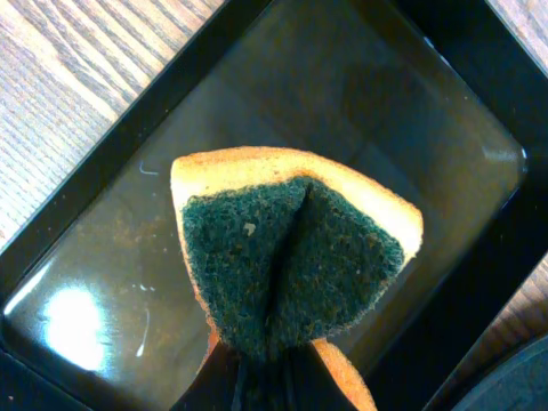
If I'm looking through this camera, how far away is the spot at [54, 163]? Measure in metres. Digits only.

0.171

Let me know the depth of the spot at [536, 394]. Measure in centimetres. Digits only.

23.9

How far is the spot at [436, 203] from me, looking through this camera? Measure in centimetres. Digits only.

21.2

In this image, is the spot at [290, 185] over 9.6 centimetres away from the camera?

No

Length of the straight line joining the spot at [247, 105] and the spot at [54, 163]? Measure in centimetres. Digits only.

9.6

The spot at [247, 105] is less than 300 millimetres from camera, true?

Yes

